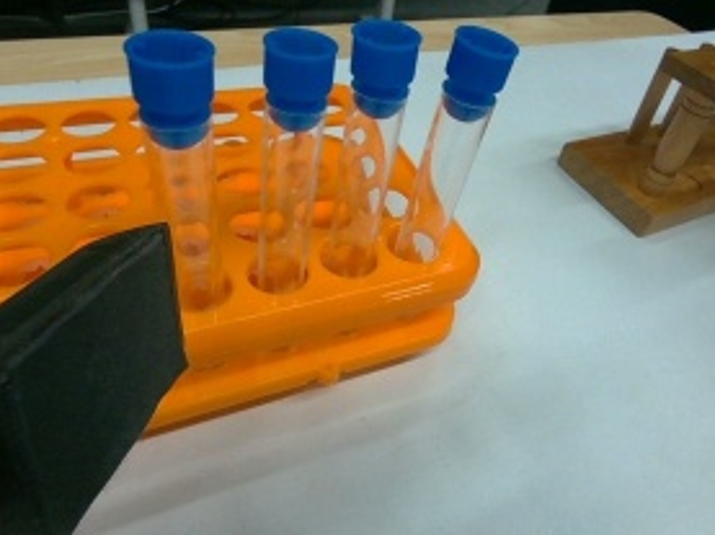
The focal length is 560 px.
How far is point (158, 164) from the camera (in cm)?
11.9
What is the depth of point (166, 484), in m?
0.162
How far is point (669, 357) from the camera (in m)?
0.230
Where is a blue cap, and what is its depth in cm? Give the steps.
Pixel: (169, 55)
Edges: (169, 32), (169, 146)
Span in pixels = 146 - 32 = 114 px
Physical span ≈ 2.2 cm
Depth = focal length * physical span / span in pixels = 560 * 2.2 / 114 = 10.8 cm
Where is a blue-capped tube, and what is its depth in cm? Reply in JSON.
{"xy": [486, 50], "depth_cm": 13.3}
